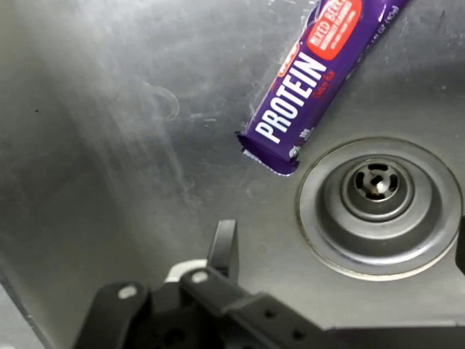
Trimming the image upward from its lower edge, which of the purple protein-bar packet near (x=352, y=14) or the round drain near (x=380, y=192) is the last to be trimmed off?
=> the purple protein-bar packet
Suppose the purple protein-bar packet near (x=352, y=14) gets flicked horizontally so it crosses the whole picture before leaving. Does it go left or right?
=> left
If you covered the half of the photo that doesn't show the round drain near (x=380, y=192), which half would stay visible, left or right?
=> right
